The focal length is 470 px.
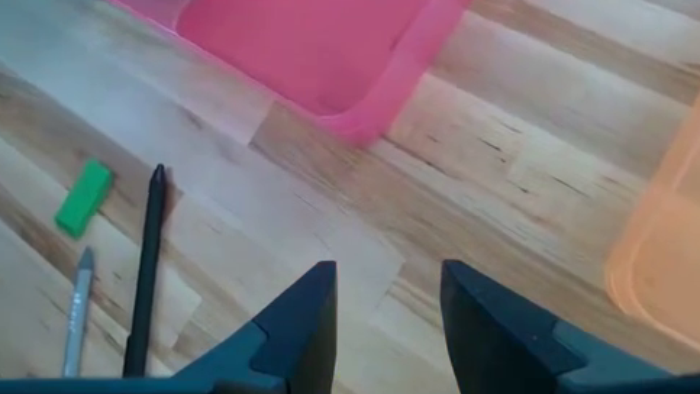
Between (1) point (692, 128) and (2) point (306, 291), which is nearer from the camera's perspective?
(2) point (306, 291)

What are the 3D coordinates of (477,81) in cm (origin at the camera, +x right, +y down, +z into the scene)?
(7.1, -6.4, 26.3)

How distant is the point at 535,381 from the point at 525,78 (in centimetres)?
22.5

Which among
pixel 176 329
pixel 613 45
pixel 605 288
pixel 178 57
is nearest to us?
pixel 605 288

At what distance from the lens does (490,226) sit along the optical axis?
0.806ft

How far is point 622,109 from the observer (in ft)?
0.795

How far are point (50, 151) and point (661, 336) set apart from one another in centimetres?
38.0

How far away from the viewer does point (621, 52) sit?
0.814 ft

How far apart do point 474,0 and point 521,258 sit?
15.0 centimetres

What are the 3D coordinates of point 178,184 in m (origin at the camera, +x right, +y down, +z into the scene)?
(-0.107, -0.008, 0.293)

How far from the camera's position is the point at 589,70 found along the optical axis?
0.821 ft

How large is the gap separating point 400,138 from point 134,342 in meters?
0.194

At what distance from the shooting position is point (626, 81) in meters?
0.244

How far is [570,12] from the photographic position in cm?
25.9

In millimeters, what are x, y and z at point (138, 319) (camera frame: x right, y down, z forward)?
(-124, 72, 274)

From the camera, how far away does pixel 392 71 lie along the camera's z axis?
21.5cm

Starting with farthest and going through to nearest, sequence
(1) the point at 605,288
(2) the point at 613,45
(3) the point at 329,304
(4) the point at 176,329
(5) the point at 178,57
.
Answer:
1. (5) the point at 178,57
2. (4) the point at 176,329
3. (2) the point at 613,45
4. (1) the point at 605,288
5. (3) the point at 329,304

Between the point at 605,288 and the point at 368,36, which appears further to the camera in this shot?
the point at 368,36

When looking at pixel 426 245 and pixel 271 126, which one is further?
pixel 271 126

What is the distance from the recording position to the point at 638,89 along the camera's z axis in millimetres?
242

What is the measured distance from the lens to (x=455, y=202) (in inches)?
9.94

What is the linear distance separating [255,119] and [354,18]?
3.42 inches

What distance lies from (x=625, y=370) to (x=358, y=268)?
0.199m
